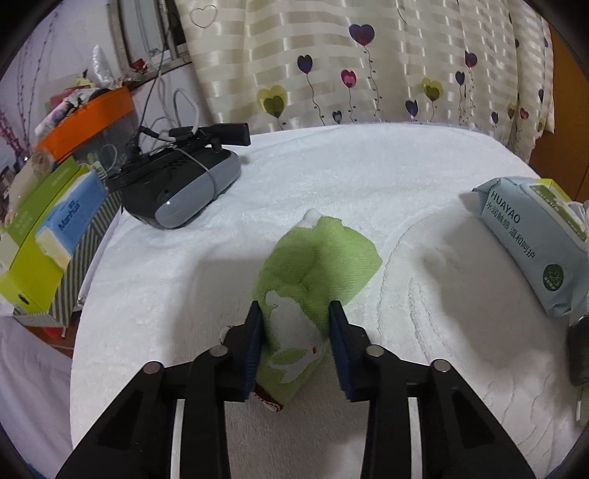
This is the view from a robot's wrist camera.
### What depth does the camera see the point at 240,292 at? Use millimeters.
158 mm.

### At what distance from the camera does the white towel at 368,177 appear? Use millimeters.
233 mm.

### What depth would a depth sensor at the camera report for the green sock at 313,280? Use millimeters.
118 mm.

